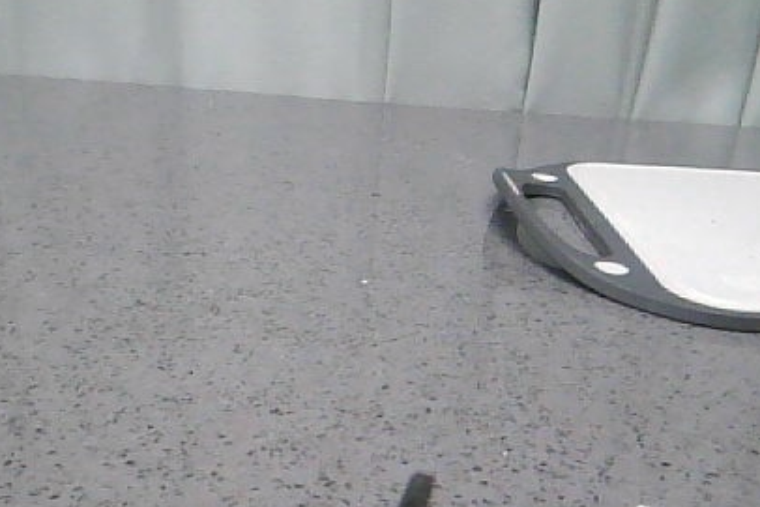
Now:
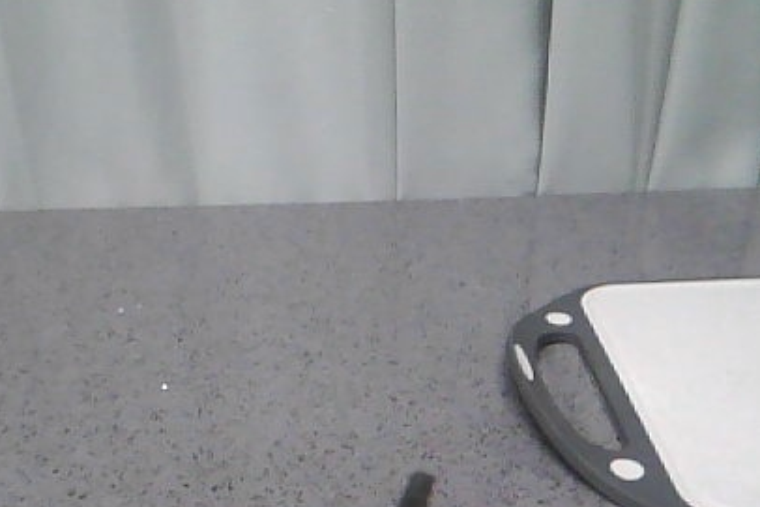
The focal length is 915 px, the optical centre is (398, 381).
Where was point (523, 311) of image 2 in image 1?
[509, 168]
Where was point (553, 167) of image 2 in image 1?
[541, 84]
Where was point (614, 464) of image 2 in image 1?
[599, 264]
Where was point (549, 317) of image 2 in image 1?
[535, 175]
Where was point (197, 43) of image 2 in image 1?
out of view
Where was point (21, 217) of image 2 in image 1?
[1, 81]
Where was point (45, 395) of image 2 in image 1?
[15, 186]
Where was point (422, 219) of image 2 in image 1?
[408, 117]
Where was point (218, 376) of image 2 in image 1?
[195, 190]
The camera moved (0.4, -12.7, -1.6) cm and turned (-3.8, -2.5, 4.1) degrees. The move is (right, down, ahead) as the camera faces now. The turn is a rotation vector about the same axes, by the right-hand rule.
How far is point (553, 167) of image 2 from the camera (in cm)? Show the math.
Match in image 1: (541, 84)
Lens distortion: small
Without the rotation = (541, 84) rotated by (3.8, 2.5, -4.1) degrees = (562, 2)
Parallax in y = 2 - 167 = -165 px
Pixels from centre = 2 - 381 = -379 px
Depth = (focal length * move down - pixels from centre * move ahead) / parallax = (915 * (-12.7) - (-379) * (-1.6)) / (-165) = (-11620.5 - 606.4) / (-165) = -12226.9 / (-165) = 74.1 cm
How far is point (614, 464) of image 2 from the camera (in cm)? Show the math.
Match in image 1: (599, 264)
Lens distortion: small
Without the rotation = (599, 264) rotated by (3.8, 2.5, -4.1) degrees = (632, 184)
Parallax in y = 184 - 464 = -280 px
Pixels from centre = 184 - 381 = -197 px
Depth = (focal length * move down - pixels from centre * move ahead) / parallax = (915 * (-12.7) - (-197) * (-1.6)) / (-280) = (-11620.5 - 315.2) / (-280) = -11935.7 / (-280) = 42.6 cm
